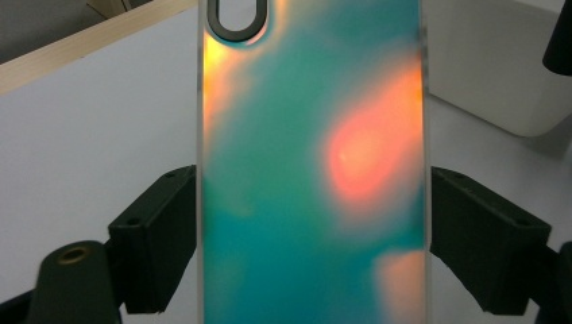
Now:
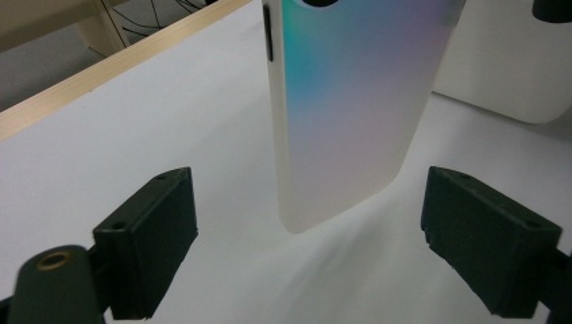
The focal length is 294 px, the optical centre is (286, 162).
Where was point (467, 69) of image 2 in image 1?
[465, 75]
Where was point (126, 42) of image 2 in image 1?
[126, 4]
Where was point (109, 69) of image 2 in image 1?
[105, 35]
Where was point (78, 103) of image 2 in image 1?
[70, 68]
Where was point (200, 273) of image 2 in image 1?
hidden
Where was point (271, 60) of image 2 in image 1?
moved
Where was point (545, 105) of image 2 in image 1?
[536, 120]
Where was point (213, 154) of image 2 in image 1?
hidden
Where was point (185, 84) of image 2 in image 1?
[181, 59]
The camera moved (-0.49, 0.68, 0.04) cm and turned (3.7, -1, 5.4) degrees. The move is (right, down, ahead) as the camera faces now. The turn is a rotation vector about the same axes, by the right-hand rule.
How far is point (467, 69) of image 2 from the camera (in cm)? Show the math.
Match in image 1: (465, 75)
Lens distortion: small
Without the rotation = (465, 75) rotated by (-3.7, 1, -5.4) degrees = (461, 78)
Shift in y = 78 − 69 = 9 px, too small to triangulate
Estimated depth ≈ 23.3 cm
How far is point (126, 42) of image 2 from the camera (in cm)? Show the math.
Match in image 1: (126, 4)
Lens distortion: small
Without the rotation = (126, 4) rotated by (-3.7, 1, -5.4) degrees = (125, 44)
Shift in y = 44 − 42 = 2 px, too small to triangulate
Estimated depth ≈ 150.3 cm
